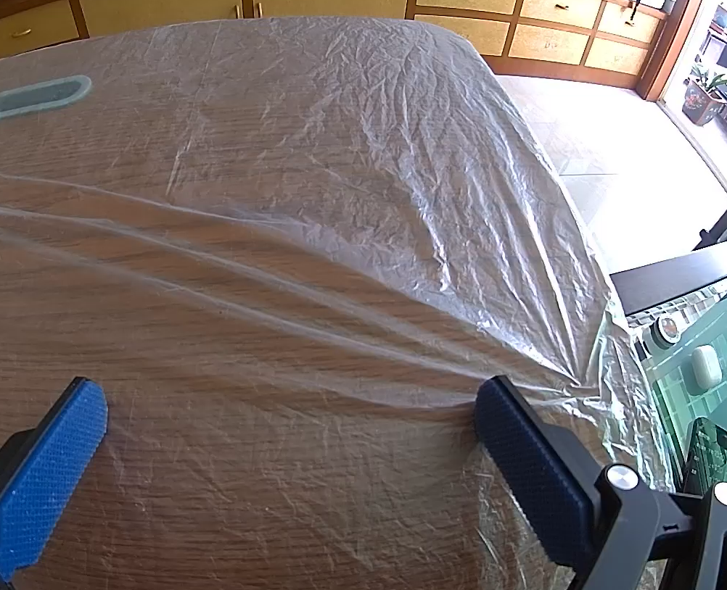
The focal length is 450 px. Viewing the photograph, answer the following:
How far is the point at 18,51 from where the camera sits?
1005mm

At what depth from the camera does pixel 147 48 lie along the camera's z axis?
19.8 centimetres

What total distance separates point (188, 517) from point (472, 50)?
10.45 inches

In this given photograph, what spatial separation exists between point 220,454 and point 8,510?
56mm

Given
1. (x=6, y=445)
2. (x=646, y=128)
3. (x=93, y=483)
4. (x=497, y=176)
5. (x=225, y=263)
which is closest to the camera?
(x=6, y=445)

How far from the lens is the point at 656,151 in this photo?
1555mm

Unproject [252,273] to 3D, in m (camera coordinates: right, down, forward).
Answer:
(-0.034, -0.006, 0.132)

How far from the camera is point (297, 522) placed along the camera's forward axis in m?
0.098

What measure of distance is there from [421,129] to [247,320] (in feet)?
0.366

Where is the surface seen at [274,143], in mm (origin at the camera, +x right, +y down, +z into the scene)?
(-34, -59, 164)

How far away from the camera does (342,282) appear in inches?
5.30

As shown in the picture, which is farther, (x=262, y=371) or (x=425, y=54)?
(x=425, y=54)

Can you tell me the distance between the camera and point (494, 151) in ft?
0.585

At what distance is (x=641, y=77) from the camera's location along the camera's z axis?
1.783 m

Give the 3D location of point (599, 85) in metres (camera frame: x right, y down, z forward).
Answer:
(1.190, -0.967, 1.780)

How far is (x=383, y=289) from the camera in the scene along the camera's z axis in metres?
0.135

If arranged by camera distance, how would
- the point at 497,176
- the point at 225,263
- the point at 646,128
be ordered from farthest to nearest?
the point at 646,128, the point at 497,176, the point at 225,263

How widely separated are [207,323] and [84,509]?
2.51 inches

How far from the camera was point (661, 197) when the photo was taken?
4.552 ft

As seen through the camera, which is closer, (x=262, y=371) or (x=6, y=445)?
(x=6, y=445)

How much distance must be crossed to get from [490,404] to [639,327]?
55.5 centimetres

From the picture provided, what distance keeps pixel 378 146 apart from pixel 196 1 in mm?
1384

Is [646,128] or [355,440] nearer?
[355,440]
